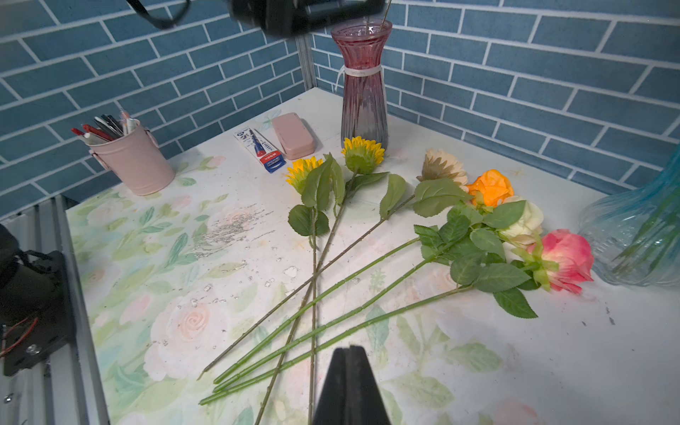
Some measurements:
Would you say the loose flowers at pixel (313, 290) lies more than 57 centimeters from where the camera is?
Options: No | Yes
No
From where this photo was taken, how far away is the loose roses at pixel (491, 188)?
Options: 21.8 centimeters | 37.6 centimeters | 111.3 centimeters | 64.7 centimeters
37.6 centimeters
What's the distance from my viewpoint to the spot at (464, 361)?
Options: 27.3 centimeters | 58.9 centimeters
27.3 centimeters
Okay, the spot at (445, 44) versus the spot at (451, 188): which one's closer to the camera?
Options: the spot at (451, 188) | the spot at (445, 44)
the spot at (451, 188)
